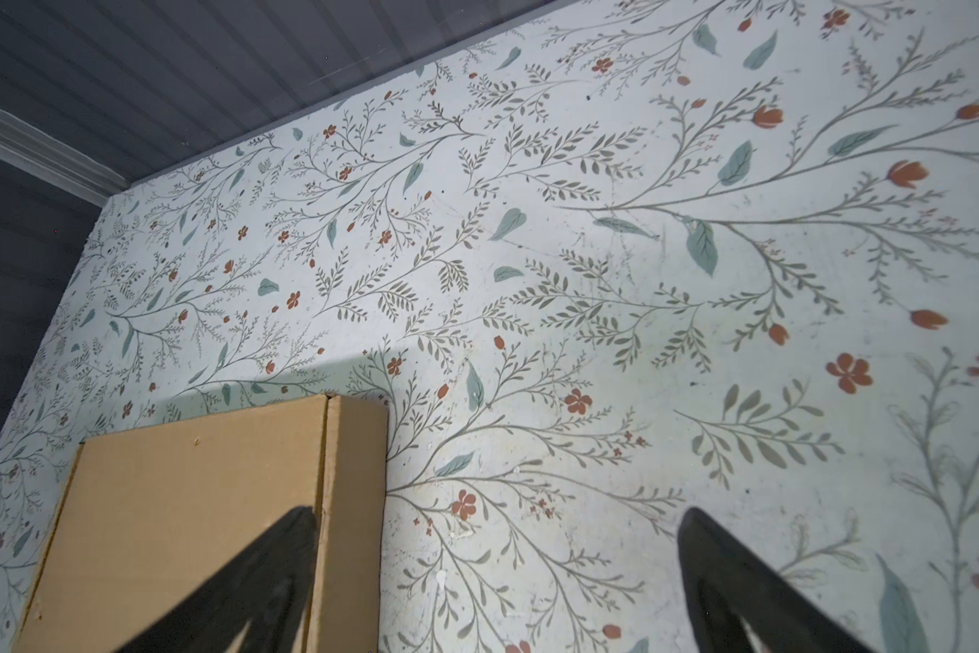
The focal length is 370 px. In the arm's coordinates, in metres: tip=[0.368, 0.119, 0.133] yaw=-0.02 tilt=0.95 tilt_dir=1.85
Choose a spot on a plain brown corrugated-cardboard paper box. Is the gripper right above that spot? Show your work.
Plain brown corrugated-cardboard paper box: pixel (176, 491)
Where the gripper would land: (577, 509)
Offset right in the image ≈ -0.261 m
Offset up in the image ≈ 0.011 m
Image right, in the arm's axes = (cos(yaw), sin(yaw)) = (cos(-0.02), sin(-0.02)) = (1.000, -0.020)
Image up, in the arm's axes = (-sin(yaw), cos(yaw)) = (0.020, 1.000)
Move = offset right × image right + offset up × image up = -0.261 × (1.000, -0.020) + 0.011 × (0.020, 1.000) = (-0.261, 0.016) m
Target = tip + move = (0.368, 0.119) + (-0.261, 0.016) = (0.107, 0.135) m
Length of the move = √((-0.261)² + 0.016²) = 0.261 m
Lined up (within 0.02 m)? 0.261 ≥ 0.02, so no
